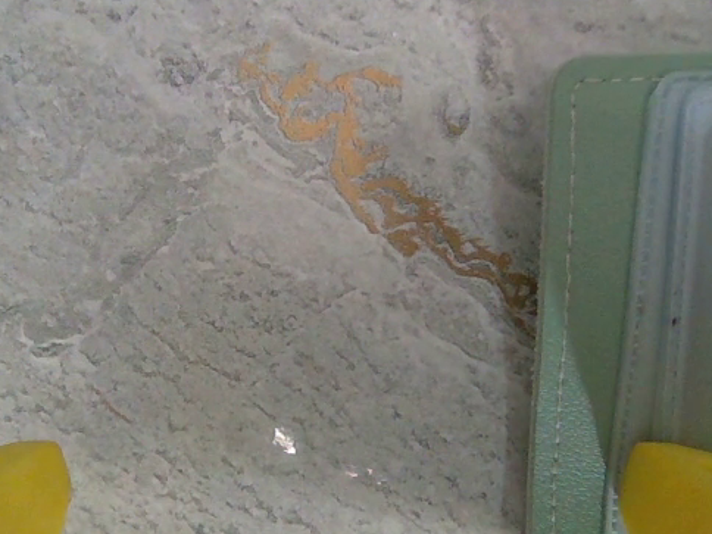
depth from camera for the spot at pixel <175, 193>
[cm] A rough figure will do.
10
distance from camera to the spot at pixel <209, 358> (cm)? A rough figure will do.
11
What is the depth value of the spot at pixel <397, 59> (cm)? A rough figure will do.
9
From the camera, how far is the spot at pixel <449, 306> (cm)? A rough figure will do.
10
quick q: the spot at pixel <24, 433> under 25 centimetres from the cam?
Yes
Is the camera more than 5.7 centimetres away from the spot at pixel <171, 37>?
Yes
